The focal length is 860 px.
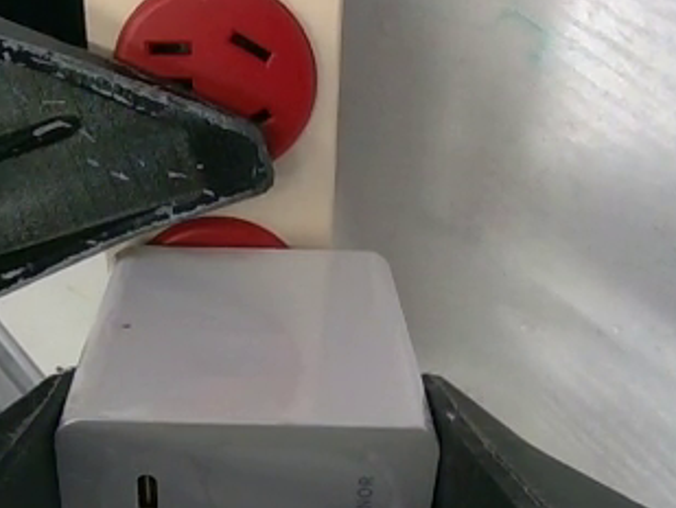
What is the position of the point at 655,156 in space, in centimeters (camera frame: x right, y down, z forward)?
(6.1, -1.9, 17.3)

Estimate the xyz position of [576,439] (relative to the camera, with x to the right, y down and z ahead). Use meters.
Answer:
(0.054, 0.042, 0.200)

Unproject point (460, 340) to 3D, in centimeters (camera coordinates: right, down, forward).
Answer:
(2.9, 2.1, 21.3)

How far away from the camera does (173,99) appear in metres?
0.148

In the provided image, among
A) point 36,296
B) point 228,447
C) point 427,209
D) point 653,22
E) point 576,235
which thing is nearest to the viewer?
point 228,447

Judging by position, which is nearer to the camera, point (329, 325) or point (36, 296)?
point (329, 325)

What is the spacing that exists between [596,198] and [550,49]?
1.24 inches

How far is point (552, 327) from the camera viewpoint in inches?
7.73

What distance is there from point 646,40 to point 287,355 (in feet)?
0.301

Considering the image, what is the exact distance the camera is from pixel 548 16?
0.178 meters

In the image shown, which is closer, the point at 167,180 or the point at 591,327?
the point at 167,180

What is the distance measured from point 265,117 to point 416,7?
5.4 centimetres

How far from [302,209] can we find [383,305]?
29mm

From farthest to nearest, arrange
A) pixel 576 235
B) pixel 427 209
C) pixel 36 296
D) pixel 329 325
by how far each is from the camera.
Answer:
pixel 36 296 → pixel 427 209 → pixel 576 235 → pixel 329 325

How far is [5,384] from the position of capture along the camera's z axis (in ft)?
1.231

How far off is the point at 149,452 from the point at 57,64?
2.66 inches

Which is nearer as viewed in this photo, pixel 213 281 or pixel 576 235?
pixel 213 281

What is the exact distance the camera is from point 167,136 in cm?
15.1

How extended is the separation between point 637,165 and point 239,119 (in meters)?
0.079

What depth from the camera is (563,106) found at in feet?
0.593

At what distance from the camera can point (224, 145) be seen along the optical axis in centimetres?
15.2

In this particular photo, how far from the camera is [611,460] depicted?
19.6 cm

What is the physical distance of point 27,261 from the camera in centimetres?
15.5
